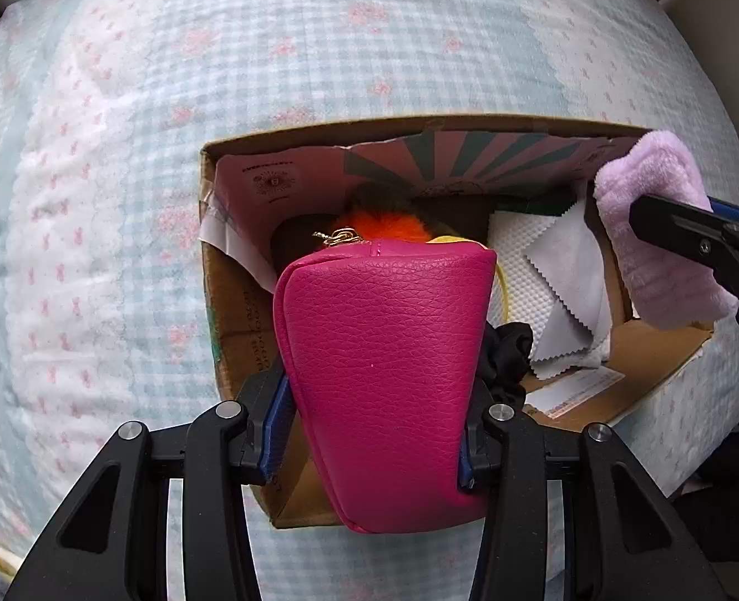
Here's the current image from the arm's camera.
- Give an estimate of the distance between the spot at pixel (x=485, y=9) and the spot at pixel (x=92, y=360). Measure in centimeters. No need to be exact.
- 52cm
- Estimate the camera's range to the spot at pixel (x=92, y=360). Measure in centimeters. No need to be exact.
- 21cm
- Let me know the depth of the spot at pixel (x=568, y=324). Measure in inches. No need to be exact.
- 8in
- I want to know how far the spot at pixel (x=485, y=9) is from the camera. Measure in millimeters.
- 263mm
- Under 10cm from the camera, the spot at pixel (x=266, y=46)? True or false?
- False
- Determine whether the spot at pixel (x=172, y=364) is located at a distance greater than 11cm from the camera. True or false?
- True
